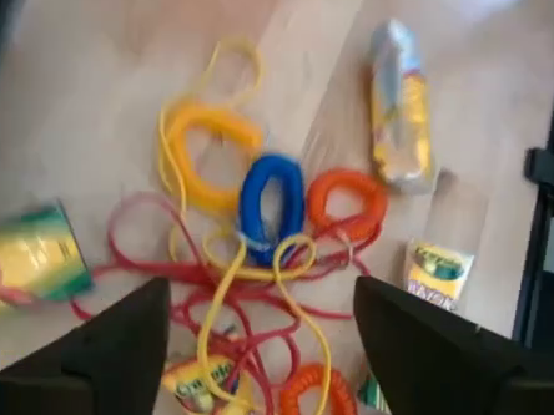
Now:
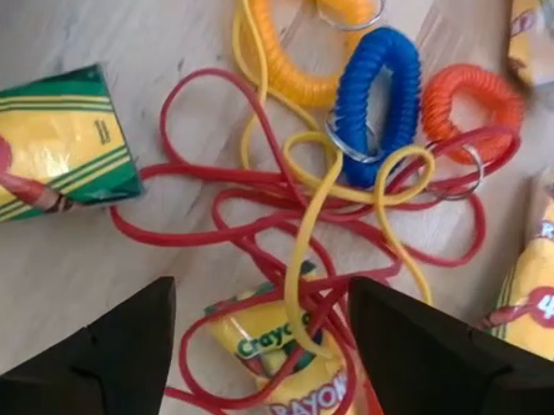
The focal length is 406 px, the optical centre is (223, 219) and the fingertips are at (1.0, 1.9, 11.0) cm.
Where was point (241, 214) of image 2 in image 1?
[176, 295]
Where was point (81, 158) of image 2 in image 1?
[47, 268]
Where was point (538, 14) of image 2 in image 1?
[386, 130]
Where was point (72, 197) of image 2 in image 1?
[41, 295]
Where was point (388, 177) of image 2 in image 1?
[282, 259]
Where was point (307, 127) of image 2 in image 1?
[220, 226]
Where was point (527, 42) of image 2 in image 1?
[382, 149]
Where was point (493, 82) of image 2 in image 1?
[361, 179]
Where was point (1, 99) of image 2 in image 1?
out of view
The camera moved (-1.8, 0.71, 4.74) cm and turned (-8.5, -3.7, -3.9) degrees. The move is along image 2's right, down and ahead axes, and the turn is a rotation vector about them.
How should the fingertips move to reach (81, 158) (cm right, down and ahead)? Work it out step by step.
Match in image 1: (47, 268)
Lens distortion: small
Corrected for the turn = (47, 268) rotated by (8.5, 3.7, 3.9) degrees = (77, 196)
Disparity in y = 196 − 158 = 38 px
Pixels from centre = 196 − 219 = -23 px
Depth = (focal length × move down − pixels from centre × move ahead) / disparity = (406 × 0.71 − (-23) × 4.74) / 38 = (288.26 − (-109.02)) / 38 = 397.28 / 38 = 10.5 cm
Right of the camera = (x − centre x) × depth / focal length = (81 − 223) × 10.5 / 406 = -3.7 cm
Down from the camera = (y − centre y) × depth / focal length = (158 − 219) × 10.5 / 406 = -1.6 cm
Offset = (right, down, depth) − fingertips = (-3.7, -1.6, 10.5) − (1.0, 1.9, 11.0) = (-4.7, -3.5, -0.5) cm
Would the fingertips close on that exact spot? no
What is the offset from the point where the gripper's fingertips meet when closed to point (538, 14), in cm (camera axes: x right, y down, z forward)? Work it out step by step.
Match in image 1: (386, 130)
Lens distortion: small
Corrected for the turn = (386, 130) rotated by (8.5, 3.7, 3.9) degrees = (434, 74)
Disparity in x = 434 − 538 = -104 px
Pixels from centre = 434 − 223 = 211 px
Depth = (focal length × move right − pixels from centre × move ahead) / disparity = (406 × (-1.8) − 211 × 4.74) / (-104) = (-730.8 − 1000.14) / (-104) = -1730.94 / (-104) = 16.6 cm
Right of the camera ≈ 13.0 cm
Down from the camera ≈ -8.5 cm
Offset = (right, down, depth) − fingertips = (13.0, -8.5, 16.6) − (1.0, 1.9, 11.0) = (12.0, -10.4, 5.6) cm
Would the fingertips close on that exact spot? no
